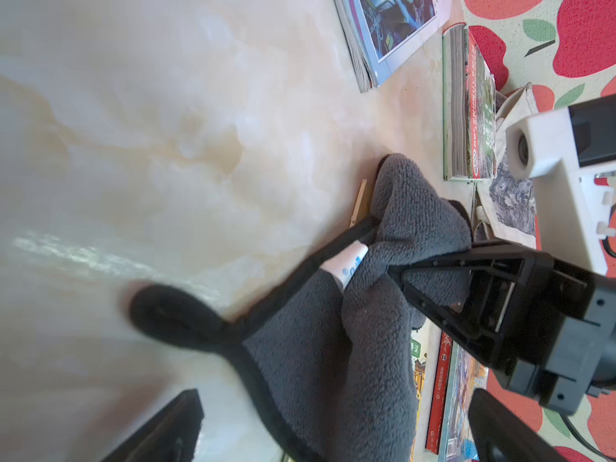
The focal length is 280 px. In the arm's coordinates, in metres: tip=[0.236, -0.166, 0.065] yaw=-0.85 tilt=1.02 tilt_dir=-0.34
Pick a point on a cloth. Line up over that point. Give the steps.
Cloth: pixel (316, 350)
Going straight down, the gripper lands at: (244, 361)
Gap right in the image ~ 0.042 m
Gap up in the image ~ -0.008 m (measured in the arm's xy plane; from this camera angle, the point appears above the landing spot)
Image right, in the arm's axes = (cos(yaw), sin(yaw)) = (cos(-0.85), sin(-0.85)) = (0.660, -0.751)
Image up, in the arm's axes = (-sin(yaw), cos(yaw)) = (0.751, 0.660)
Move = gap right * image right + gap up * image up = 0.042 * (0.660, -0.751) + (-0.008) * (0.751, 0.660) = (0.022, -0.037) m
Goal = tip + move = (0.236, -0.166) + (0.022, -0.037) = (0.258, -0.203) m
Length of the move = sqrt(0.022**2 + (-0.037)**2) = 0.043 m
Already lined up (within 0.02 m)? 0.043 >= 0.02, so no
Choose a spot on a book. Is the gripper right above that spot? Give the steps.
Book: pixel (468, 80)
Going straight down, the gripper lands at: (244, 361)
Gap right in the image ~ 0.319 m
Gap up in the image ~ 0.235 m
Image right, in the arm's axes = (cos(yaw), sin(yaw)) = (cos(-0.85), sin(-0.85)) = (0.660, -0.751)
Image up, in the arm's axes = (-sin(yaw), cos(yaw)) = (0.751, 0.660)
Move = gap right * image right + gap up * image up = 0.319 * (0.660, -0.751) + 0.235 * (0.751, 0.660) = (0.387, -0.084) m
Goal = tip + move = (0.236, -0.166) + (0.387, -0.084) = (0.623, -0.250) m
Length of the move = sqrt(0.387**2 + (-0.084)**2) = 0.396 m
Lined up (within 0.02 m)? 0.396 >= 0.02, so no
